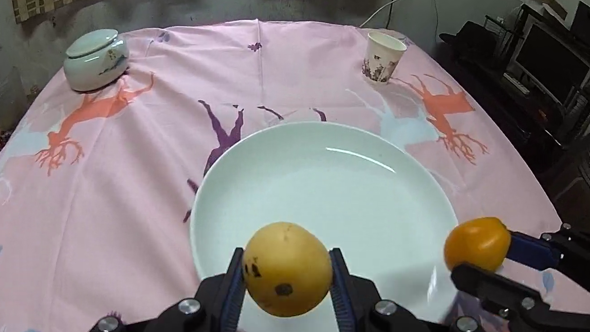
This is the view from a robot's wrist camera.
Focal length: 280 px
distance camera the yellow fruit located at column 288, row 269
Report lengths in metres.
0.10 metres
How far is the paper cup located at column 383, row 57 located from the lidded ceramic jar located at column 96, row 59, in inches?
19 inches
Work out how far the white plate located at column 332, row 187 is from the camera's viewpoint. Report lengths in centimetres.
29 centimetres
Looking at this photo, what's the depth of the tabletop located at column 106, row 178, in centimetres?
28 centimetres
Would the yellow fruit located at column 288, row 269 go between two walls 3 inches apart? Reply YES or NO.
YES
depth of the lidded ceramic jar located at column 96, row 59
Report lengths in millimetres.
357 millimetres
